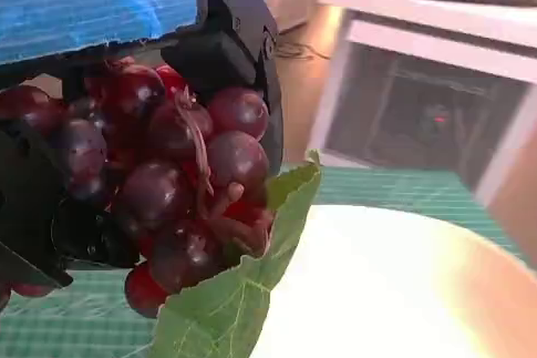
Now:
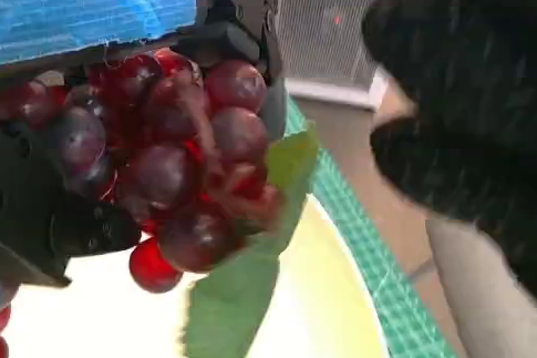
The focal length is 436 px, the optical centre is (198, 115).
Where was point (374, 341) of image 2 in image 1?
out of view
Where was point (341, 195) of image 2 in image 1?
hidden
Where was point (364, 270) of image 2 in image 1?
out of view
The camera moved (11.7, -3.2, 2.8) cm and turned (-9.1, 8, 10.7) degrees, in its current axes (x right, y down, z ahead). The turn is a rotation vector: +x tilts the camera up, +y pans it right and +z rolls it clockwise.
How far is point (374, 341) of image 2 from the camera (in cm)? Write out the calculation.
In image 1: out of view, so can't triangulate
Estimated depth ≈ 23.7 cm
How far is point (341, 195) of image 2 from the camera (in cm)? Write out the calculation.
In image 1: hidden, so can't triangulate
Estimated depth ≈ 39.4 cm
